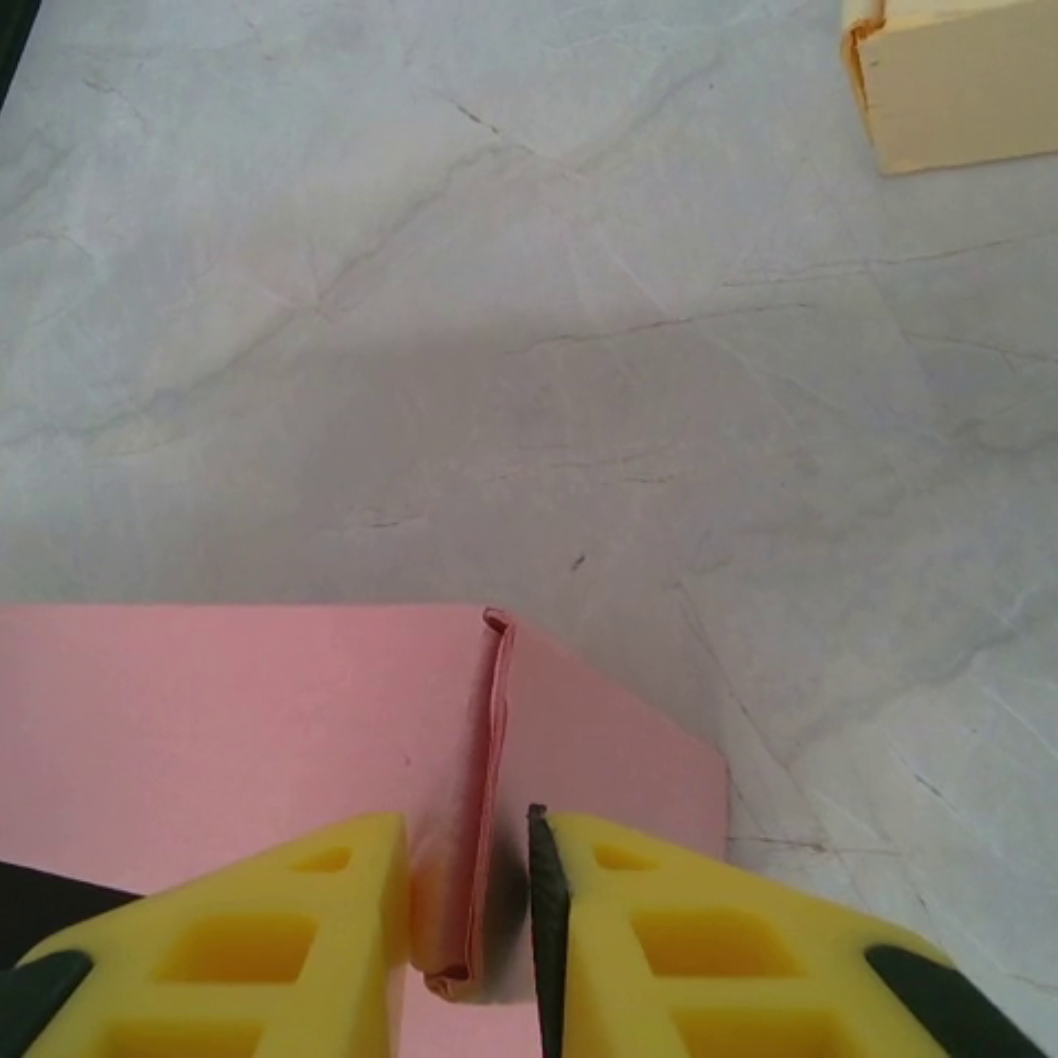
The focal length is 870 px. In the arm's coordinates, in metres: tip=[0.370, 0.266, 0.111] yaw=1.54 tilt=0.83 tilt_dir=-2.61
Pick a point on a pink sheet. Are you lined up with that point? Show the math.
Pink sheet: at (126, 748)
Going straight down, the gripper lands at: (475, 858)
Error right in the picture ≈ -0.050 m
Error up in the picture ≈ 0.011 m
Picture right, in the arm's axes = (cos(yaw), sin(yaw)) = (cos(1.54), sin(1.54)) = (0.031, 1.000)
Picture up, in the arm's axes = (-sin(yaw), cos(yaw)) = (-1.000, 0.031)
Move = error right × picture right + error up × picture up = -0.050 × (0.031, 1.000) + 0.011 × (-1.000, 0.031) = (-0.013, -0.050) m
Goal = tip + move = (0.370, 0.266) + (-0.013, -0.050) = (0.357, 0.216) m
Length of the move = √((-0.013)² + (-0.050)²) = 0.052 m
Lined up (within 0.02 m)? 0.052 ≥ 0.02, so no
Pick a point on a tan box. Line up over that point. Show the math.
Tan box: at (964, 82)
Going straight down, the gripper lands at: (475, 858)
Error right in the picture ≈ 0.059 m
Error up in the picture ≈ 0.121 m
Picture right, in the arm's axes = (cos(yaw), sin(yaw)) = (cos(1.54), sin(1.54)) = (0.031, 1.000)
Picture up, in the arm's axes = (-sin(yaw), cos(yaw)) = (-1.000, 0.031)
Move = error right × picture right + error up × picture up = 0.059 × (0.031, 1.000) + 0.121 × (-1.000, 0.031) = (-0.119, 0.063) m
Goal = tip + move = (0.370, 0.266) + (-0.119, 0.063) = (0.251, 0.329) m
Length of the move = √((-0.119)² + 0.063²) = 0.135 m
Lined up before moving (within 0.02 m)? 0.135 ≥ 0.02, so no
